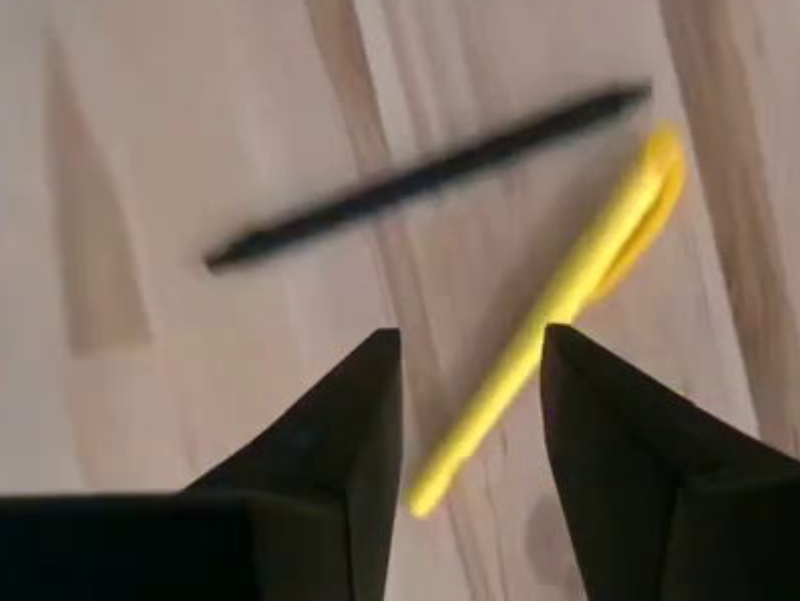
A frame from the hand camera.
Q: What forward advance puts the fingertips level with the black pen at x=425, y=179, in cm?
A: approx. 9.5 cm
